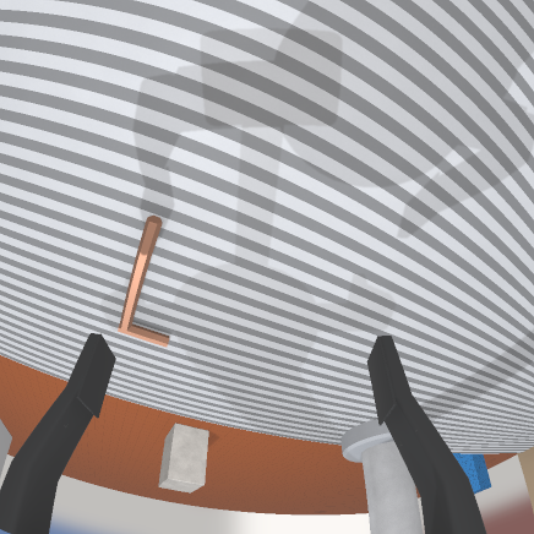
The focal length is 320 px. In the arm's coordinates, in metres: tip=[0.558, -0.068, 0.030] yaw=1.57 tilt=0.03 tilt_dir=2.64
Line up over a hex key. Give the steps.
Hex key: pixel (136, 283)
Spot straight below the gripper: (241, 270)
Error right in the image ≈ -0.054 m
Error up in the image ≈ -0.001 m
Image right, in the arm's axes = (cos(yaw), sin(yaw)) = (cos(1.57), sin(1.57)) = (0.001, 1.000)
Image up, in the arm's axes = (-sin(yaw), cos(yaw)) = (-1.000, 0.001)
Move = error right · image right + error up · image up = -0.054 · (0.001, 1.000) + (-0.001) · (-1.000, 0.001) = (0.001, -0.054) m
New position = tip + move = (0.558, -0.068) + (0.001, -0.054) = (0.559, -0.122) m
Distance to move = √(0.001² + (-0.054)²) = 0.054 m
Lined up already (within 0.02 m)? 0.054 ≥ 0.02, so no
